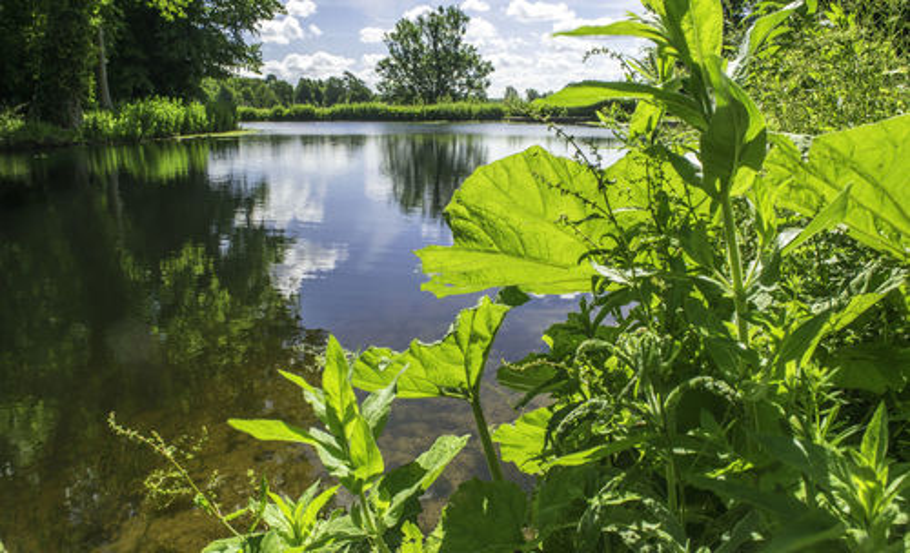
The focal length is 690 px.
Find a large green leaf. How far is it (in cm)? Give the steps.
Location: (545, 221)
Opposite edges: (424, 264), (683, 170)
Size in the image = sqrt((683 - 424)**2 + (264 - 170)**2) = 276 px
Actual size ~ 38.3 cm
Distance = focal length * actual size / size in the image = 690 * 38.3 / 276 = 95.7 cm
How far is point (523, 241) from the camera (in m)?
0.968
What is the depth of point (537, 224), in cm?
96.6
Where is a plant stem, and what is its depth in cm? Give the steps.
Location: (736, 268)
Opposite edges: (727, 191), (747, 346)
Size in the image = sqrt((747 - 727)**2 + (346 - 191)**2) = 156 px
Actual size ~ 19.8 cm
Distance = focal length * actual size / size in the image = 690 * 19.8 / 156 = 87.6 cm
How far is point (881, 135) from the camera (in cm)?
88.8
